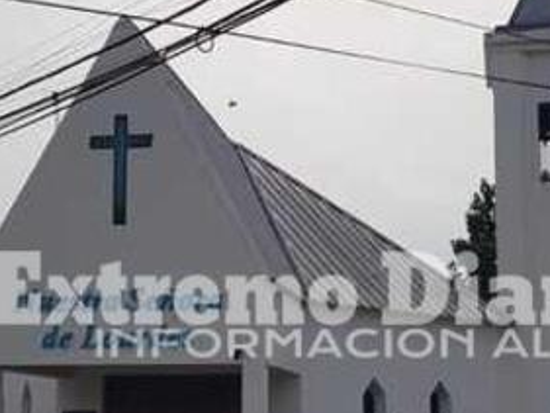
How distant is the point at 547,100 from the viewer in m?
27.4

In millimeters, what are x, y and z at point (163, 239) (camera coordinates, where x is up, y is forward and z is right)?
(-480, 21397, -1596)

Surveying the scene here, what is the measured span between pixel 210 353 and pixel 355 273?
238 inches

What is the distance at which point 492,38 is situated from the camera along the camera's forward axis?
89.7 ft

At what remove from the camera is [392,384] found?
25221 millimetres

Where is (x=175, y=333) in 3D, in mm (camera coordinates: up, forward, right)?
(-1782, 20817, -1397)

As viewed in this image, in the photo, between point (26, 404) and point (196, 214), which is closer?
point (196, 214)

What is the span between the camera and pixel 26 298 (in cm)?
2153

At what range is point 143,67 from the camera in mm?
18613

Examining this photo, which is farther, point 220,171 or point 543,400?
point 543,400

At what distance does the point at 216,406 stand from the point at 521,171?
294 inches

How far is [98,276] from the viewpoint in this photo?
70.1 ft

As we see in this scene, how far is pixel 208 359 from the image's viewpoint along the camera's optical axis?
20793 mm

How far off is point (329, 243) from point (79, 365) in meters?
6.95

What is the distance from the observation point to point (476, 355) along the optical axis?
1062 inches

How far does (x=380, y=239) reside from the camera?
3146 cm

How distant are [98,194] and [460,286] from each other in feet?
38.6

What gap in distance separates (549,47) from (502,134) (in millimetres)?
1775

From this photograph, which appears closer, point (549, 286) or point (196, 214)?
point (196, 214)

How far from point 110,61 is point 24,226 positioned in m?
2.91

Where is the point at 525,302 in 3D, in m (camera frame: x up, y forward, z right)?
(-1.76, 27.11, 4.60)
